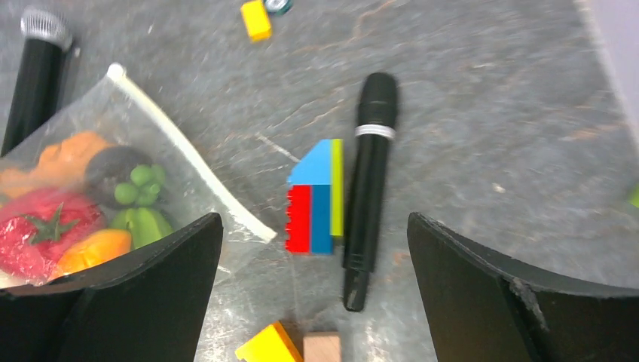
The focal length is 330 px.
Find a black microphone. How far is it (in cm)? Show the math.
Position in the image: (378, 111)
Edge pixels: (347, 309), (383, 73)
Size in the image = √((383 - 347)² + (309 - 73)²) = 239 px
Real size ≈ 23.2 cm
Distance from the camera = focal length × real size / size in the image = 330 × 23.2 / 239 = 32.0 cm
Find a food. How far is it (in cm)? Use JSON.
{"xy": [105, 245], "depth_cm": 26.2}
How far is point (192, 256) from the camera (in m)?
0.114
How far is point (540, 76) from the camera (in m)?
0.368
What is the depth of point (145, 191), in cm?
31.3
